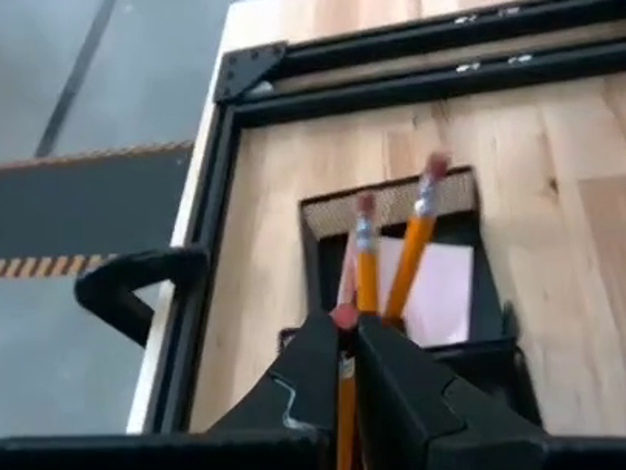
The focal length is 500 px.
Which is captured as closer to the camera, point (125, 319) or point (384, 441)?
point (384, 441)

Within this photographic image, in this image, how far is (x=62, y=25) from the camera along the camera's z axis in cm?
235.7

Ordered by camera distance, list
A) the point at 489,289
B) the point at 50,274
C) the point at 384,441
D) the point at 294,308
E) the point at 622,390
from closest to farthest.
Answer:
the point at 384,441 → the point at 622,390 → the point at 489,289 → the point at 294,308 → the point at 50,274

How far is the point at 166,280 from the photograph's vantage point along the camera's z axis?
0.34m

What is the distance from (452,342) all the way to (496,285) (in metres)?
0.05

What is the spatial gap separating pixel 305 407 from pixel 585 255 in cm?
27.8

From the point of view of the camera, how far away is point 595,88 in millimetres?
351

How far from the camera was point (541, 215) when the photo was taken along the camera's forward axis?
0.31 metres

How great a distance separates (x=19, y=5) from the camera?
2.62 meters

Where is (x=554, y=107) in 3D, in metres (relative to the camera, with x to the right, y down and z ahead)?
(0.169, -0.089, 0.353)

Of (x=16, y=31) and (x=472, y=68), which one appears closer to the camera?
(x=472, y=68)

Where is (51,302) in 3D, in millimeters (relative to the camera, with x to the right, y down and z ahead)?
(-755, 195, 1431)

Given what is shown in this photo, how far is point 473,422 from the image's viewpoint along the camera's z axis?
60mm

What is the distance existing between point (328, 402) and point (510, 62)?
0.36 m

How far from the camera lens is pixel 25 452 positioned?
0.109ft

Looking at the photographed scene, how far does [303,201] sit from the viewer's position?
330 mm

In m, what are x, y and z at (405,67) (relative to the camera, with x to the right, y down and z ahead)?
(0.073, -0.132, 0.399)

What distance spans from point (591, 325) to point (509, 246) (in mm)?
64

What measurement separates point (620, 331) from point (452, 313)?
88mm

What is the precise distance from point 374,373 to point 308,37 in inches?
16.86

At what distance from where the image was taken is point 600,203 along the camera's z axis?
0.30m

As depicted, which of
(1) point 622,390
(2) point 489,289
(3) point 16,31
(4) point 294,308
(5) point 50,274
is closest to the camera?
(1) point 622,390

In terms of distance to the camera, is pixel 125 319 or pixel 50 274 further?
pixel 50 274
